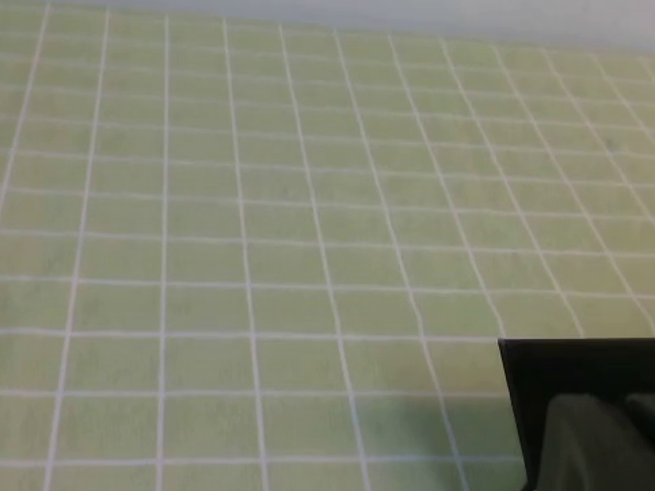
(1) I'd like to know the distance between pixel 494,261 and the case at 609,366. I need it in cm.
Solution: ~15.5 cm
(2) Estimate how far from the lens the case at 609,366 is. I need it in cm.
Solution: ~37.0 cm
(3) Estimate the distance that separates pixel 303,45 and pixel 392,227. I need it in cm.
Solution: ~23.9 cm
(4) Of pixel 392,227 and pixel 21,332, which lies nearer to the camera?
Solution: pixel 21,332
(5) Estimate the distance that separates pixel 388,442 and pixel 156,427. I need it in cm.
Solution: ~11.3 cm
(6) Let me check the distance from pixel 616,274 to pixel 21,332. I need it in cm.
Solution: ~35.6 cm
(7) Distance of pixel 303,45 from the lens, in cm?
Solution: ~69.9 cm
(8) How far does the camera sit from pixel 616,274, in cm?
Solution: ~52.3 cm
